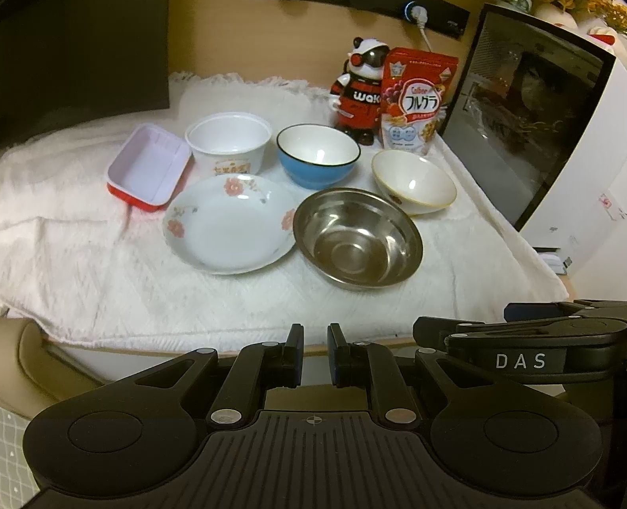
Along the camera's viewing axis, the steel bowl seen at <358, 239> is 0.425 m out.
From the camera's viewpoint, the farther of the red rectangular dish seen at <148, 168> and the cream bowl seen at <413, 182> is the cream bowl.
The point at <506, 283> lies at roughly 0.425 m from the camera.
The distance between the lens and the floral plate seen at <229, 223> is 0.406 m.
Depth comparison of the red cereal bag seen at <415, 101> and the dark-doored white appliance seen at <542, 128>: the farther is the red cereal bag.
